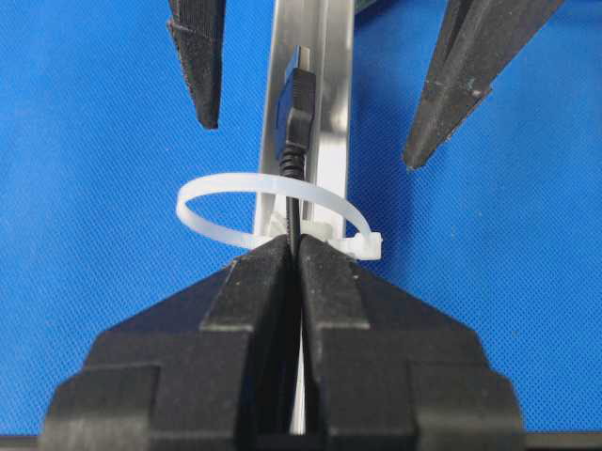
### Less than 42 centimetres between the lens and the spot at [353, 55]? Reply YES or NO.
YES

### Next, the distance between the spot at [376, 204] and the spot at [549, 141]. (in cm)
7.7

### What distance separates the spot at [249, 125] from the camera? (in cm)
24.0

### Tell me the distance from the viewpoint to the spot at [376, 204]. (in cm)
23.0

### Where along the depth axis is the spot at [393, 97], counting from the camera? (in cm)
24.8

